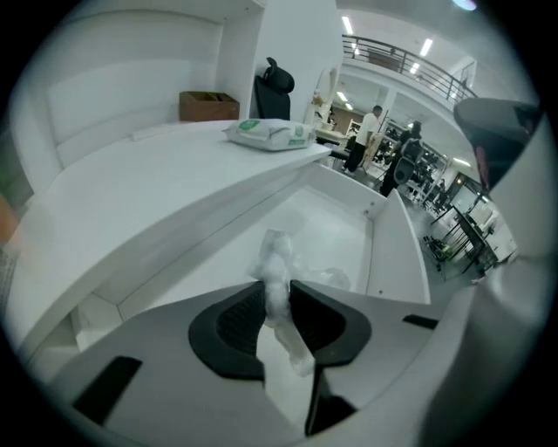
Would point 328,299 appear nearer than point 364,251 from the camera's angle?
Yes

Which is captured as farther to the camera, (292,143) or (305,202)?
(305,202)

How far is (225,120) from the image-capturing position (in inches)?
16.19

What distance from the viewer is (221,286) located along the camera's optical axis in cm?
16.3

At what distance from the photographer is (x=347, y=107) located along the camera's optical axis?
295.1cm

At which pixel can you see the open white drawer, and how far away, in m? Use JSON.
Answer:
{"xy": [384, 254], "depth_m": 0.203}

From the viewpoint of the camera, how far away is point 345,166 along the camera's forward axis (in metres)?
2.753

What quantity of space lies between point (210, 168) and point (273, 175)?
75mm

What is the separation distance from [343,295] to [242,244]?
0.589 ft

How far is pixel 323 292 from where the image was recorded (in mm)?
79

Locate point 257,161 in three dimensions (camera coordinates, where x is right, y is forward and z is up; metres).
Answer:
(-0.027, 0.161, 0.078)

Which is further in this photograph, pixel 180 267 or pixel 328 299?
pixel 180 267

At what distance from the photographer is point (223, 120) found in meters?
0.405

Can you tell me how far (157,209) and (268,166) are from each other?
0.124 metres

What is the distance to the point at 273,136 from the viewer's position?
0.174 metres

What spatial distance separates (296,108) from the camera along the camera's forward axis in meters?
0.988

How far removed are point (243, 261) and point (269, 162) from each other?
150 millimetres

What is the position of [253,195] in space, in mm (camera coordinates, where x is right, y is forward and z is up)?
(-53, 273, 53)
